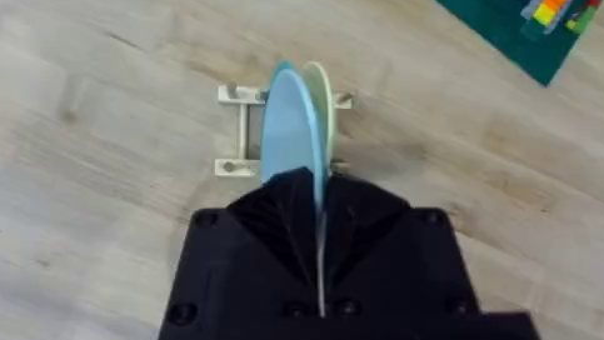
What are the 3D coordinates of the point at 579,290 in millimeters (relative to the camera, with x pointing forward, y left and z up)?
(490, -299, -130)

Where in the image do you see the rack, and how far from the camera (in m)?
(243, 94), 0.432 m

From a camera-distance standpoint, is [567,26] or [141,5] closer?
[141,5]

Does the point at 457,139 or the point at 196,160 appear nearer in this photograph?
the point at 196,160

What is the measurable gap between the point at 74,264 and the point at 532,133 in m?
0.47

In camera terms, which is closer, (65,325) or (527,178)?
(65,325)

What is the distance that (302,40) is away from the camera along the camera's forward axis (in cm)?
44.4

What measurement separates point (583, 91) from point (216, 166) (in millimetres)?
401

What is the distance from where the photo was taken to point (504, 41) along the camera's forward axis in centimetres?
47.2

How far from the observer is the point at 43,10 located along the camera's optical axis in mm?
411

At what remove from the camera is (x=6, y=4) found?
0.41 metres

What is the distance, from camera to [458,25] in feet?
1.53

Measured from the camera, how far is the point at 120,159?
0.42m

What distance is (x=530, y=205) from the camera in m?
0.48

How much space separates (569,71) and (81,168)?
1.660ft

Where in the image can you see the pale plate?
(291, 135)

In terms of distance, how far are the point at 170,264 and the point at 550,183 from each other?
398 millimetres

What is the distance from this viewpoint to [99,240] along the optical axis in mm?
420

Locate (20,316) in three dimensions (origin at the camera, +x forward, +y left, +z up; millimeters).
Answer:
(411, 244, -127)
